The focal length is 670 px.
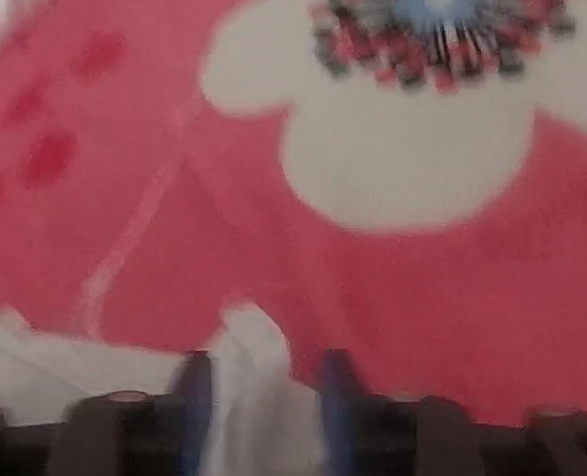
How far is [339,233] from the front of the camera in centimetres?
23.2

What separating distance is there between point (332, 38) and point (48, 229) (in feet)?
0.535

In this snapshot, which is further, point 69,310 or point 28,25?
point 28,25

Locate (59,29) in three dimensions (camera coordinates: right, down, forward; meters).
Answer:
(-0.172, -0.153, 0.468)

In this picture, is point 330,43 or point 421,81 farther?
point 330,43

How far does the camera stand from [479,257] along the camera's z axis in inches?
7.97

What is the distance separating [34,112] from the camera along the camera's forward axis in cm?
40.7

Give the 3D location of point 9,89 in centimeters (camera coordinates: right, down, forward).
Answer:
(-20.2, -10.5, 45.0)

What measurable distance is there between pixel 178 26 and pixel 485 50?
196 millimetres

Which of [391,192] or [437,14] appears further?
[437,14]

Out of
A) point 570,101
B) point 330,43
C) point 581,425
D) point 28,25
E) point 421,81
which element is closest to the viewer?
point 581,425

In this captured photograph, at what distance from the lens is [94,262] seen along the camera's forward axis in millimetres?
285

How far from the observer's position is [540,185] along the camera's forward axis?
20.7 cm

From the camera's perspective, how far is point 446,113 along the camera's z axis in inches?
9.54

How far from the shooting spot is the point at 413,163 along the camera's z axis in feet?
0.774

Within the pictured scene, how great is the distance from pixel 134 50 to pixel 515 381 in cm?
30.3

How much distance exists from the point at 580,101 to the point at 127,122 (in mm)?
222

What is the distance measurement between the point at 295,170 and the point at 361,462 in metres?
0.177

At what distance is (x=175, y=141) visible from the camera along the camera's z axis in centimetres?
31.2

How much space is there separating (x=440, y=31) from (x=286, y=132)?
0.254 ft

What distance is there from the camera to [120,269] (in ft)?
0.900

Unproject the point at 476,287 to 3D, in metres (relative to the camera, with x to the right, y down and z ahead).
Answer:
(0.054, 0.015, 0.197)

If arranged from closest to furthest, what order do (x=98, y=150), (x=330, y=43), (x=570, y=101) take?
(x=570, y=101)
(x=330, y=43)
(x=98, y=150)
